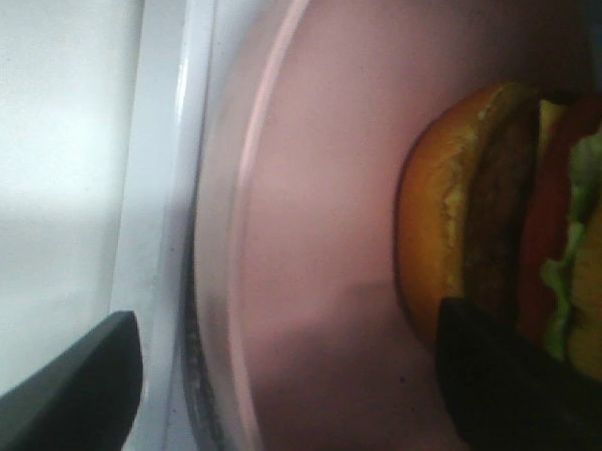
If you faced the camera, which of your ears, left or right, would be nearer to the burger at (x=500, y=204)? Return JSON.
Answer: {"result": "left"}
Counting pixel columns from the left edge, does the burger at (x=500, y=204) come before the middle column? Return JSON.
Answer: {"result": "no"}
